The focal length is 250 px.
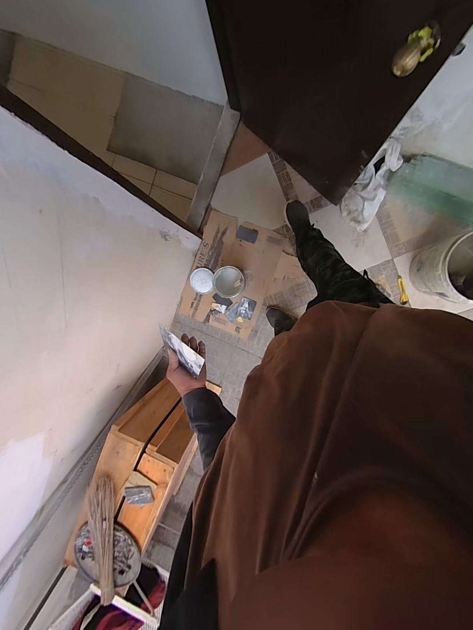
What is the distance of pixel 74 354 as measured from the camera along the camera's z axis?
32.33 inches

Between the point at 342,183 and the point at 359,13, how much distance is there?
53.6cm

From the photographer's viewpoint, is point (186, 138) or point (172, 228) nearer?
point (172, 228)

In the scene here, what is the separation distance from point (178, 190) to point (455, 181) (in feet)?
5.26

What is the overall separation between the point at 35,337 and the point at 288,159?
59.38 inches

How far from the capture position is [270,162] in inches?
58.09

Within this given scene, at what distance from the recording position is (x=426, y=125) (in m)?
1.12

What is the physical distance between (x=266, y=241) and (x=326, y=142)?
0.56 m

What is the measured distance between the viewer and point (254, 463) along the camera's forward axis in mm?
239

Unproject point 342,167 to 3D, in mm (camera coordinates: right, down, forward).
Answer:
(459, -639, 1074)

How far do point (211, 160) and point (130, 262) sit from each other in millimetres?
990

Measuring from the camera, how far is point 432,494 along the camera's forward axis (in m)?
0.15

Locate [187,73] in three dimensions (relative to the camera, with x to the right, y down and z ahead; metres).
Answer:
(-0.324, -1.592, 1.634)

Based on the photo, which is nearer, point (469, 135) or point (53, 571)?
point (469, 135)

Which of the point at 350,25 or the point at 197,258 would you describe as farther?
the point at 197,258

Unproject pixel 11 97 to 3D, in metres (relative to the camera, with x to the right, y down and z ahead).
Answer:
(-0.368, -0.357, 0.405)

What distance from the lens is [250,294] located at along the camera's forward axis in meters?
1.53

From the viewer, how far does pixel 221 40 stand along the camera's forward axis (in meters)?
1.01

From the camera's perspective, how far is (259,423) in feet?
0.92

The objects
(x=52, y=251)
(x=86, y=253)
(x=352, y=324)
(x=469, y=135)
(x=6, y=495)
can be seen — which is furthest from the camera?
(x=469, y=135)

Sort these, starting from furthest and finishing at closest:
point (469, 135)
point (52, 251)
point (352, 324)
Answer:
point (469, 135), point (52, 251), point (352, 324)

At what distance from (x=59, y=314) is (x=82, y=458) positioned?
2.954ft

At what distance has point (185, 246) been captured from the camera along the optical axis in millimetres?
1345
